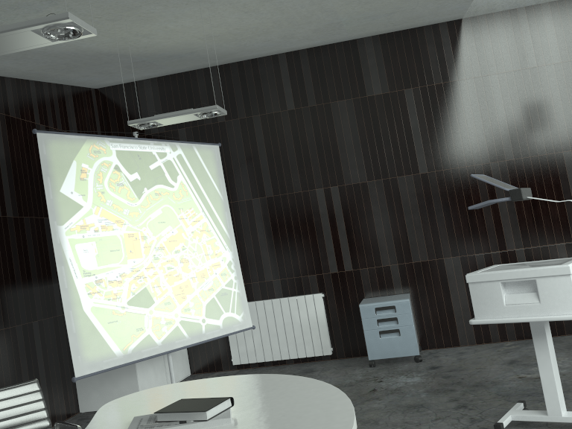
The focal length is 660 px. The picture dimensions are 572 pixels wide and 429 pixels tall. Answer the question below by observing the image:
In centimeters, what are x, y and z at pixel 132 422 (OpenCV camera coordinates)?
(-46, 63, 200)

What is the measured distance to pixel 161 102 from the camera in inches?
285

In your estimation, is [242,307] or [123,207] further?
[242,307]

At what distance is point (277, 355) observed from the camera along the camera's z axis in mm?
6846

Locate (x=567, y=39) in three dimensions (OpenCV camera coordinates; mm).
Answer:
(2772, -1722, 6469)

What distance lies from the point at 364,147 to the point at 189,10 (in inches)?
115

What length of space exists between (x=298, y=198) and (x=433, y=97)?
1727mm

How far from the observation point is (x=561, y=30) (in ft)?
21.3

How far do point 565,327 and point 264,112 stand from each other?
12.1 ft

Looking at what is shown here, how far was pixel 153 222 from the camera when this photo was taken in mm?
5522

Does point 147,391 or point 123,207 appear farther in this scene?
point 123,207

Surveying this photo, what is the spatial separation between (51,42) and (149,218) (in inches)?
120

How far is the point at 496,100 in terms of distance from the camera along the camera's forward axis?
258 inches

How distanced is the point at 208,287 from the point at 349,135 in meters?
2.19

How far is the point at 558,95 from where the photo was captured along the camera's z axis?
6.45 meters

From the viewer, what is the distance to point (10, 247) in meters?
5.32

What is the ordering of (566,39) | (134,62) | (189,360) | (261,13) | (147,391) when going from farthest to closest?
(189,360), (566,39), (134,62), (261,13), (147,391)

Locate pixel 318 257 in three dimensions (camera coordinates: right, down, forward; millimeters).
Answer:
(335, 443, 6845)

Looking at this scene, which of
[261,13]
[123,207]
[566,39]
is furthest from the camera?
[566,39]

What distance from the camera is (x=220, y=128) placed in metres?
7.10

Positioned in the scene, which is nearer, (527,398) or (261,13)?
(527,398)

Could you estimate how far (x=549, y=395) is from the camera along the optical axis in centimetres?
370

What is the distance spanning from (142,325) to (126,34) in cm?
222
